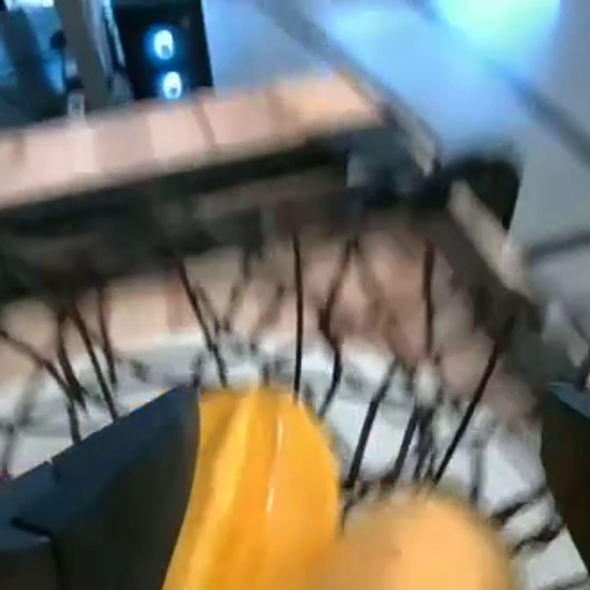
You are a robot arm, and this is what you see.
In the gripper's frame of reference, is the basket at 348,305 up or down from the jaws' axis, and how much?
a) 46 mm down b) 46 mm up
a
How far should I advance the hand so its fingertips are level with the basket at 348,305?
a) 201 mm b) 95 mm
a
